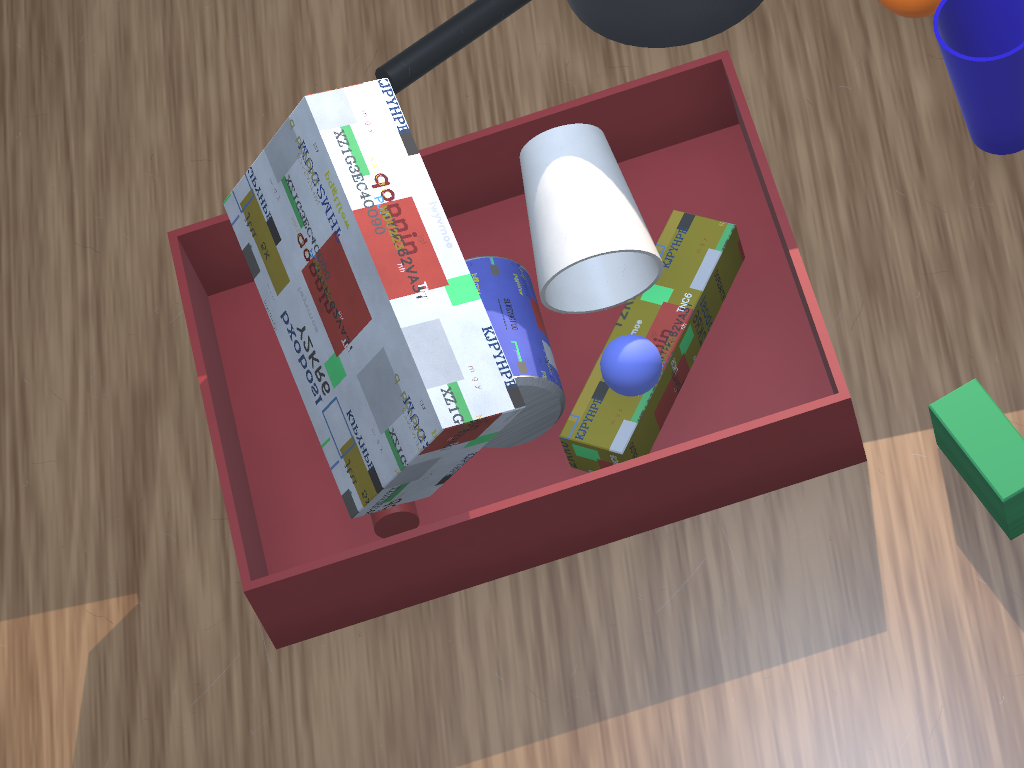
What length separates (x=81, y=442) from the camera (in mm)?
2350

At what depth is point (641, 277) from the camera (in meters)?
2.254

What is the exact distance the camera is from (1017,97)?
2255 millimetres

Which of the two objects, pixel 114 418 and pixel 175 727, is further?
pixel 114 418

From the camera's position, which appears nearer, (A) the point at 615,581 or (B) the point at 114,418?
(A) the point at 615,581

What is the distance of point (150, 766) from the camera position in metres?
2.195

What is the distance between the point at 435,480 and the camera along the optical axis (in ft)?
7.162

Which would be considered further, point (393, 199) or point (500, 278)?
point (500, 278)

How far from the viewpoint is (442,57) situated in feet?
7.631

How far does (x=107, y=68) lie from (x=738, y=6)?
47.5cm

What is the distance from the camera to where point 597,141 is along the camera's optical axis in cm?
224.5

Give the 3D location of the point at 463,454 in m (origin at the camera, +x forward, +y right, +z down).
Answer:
(2.144, -0.030, 0.044)

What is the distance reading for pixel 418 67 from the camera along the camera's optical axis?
7.595 ft

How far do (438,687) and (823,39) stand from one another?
55.3 cm

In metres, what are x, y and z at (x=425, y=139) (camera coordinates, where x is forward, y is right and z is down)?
(2.430, -0.061, -0.173)

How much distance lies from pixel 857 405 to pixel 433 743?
353mm

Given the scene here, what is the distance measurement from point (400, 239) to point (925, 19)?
488mm
